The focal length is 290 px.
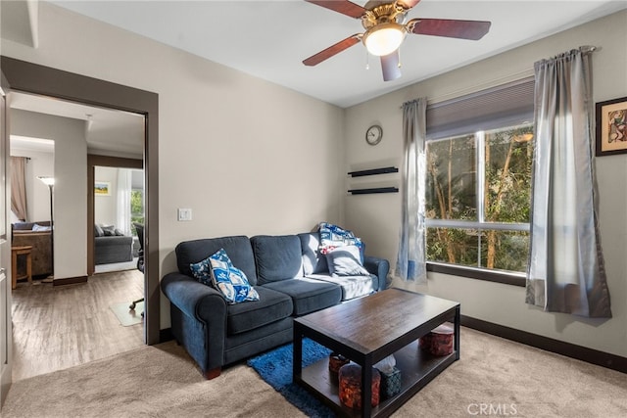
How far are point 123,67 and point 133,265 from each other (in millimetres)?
4808

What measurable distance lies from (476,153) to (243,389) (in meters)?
3.11

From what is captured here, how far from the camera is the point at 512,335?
2771 mm

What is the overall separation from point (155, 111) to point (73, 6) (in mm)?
875

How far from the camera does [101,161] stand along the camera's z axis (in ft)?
17.5

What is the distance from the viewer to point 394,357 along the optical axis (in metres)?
2.23

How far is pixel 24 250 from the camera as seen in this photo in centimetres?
455

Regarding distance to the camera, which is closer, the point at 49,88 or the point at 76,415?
the point at 76,415

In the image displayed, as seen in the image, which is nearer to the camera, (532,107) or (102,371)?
(102,371)

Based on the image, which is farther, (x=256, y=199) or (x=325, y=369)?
(x=256, y=199)

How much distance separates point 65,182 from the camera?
4602 mm

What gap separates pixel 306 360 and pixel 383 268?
1.55m

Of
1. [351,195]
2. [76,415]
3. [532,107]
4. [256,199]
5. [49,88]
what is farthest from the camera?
[351,195]

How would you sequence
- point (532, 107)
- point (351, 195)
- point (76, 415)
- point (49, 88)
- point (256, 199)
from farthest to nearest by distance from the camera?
point (351, 195), point (256, 199), point (532, 107), point (49, 88), point (76, 415)

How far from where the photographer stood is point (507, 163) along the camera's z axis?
2965mm

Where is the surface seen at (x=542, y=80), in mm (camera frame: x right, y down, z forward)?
(2013, -1129, 2576)

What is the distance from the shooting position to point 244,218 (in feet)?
11.0

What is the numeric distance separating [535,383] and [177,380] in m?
2.55

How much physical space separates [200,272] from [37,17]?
2.23 meters

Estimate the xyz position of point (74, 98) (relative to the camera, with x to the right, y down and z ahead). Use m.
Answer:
(-1.87, -0.87, 2.29)

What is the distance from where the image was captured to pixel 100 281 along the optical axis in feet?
15.9

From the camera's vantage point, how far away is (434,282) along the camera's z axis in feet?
11.1

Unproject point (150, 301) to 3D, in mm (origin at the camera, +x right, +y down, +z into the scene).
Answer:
(-1473, 832, 2645)
